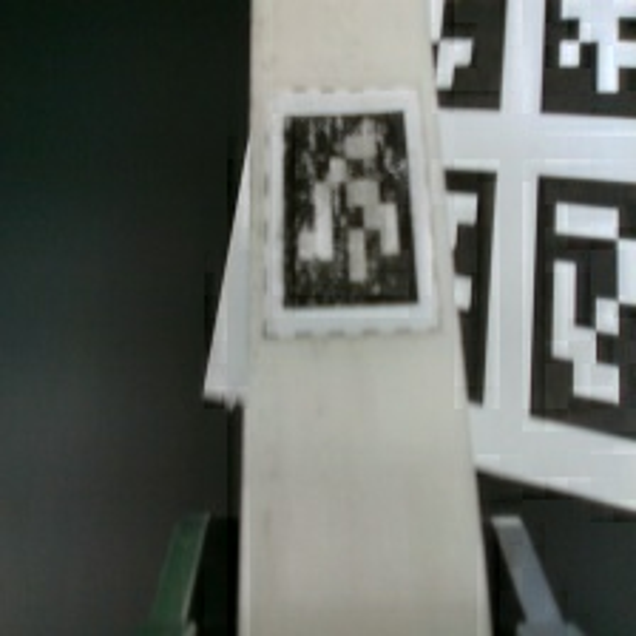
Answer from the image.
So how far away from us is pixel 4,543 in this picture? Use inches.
7.1 in.

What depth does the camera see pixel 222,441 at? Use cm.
16.4 cm.

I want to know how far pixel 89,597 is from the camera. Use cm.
16.4 cm.

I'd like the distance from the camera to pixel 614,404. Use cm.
13.2 cm.

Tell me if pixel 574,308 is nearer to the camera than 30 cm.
Yes.

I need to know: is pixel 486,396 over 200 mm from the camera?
No.

